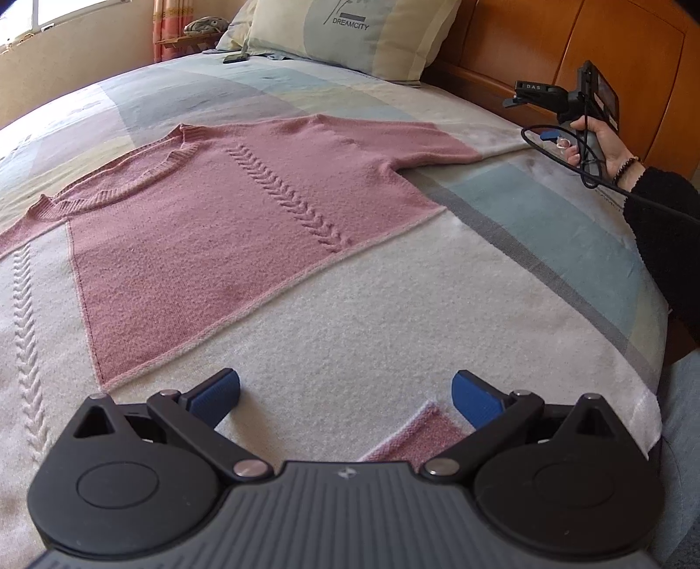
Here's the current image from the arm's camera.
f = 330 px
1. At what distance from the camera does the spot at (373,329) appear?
0.182 m
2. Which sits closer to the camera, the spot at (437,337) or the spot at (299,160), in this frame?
the spot at (437,337)
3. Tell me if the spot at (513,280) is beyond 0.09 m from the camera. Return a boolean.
true
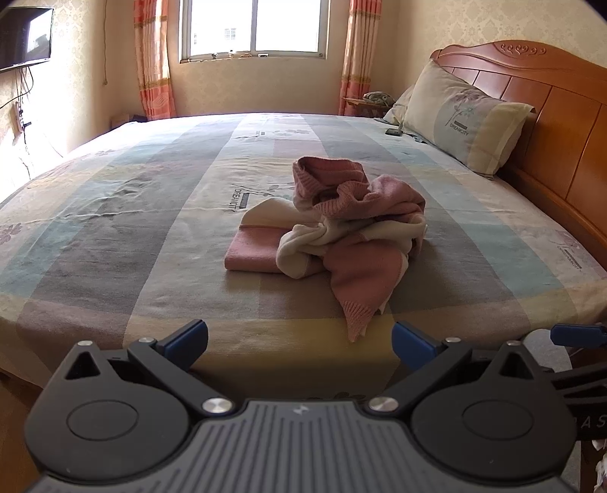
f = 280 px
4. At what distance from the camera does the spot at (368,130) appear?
1.282 m
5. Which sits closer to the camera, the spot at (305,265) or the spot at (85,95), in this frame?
the spot at (305,265)
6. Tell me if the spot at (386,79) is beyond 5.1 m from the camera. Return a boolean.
false
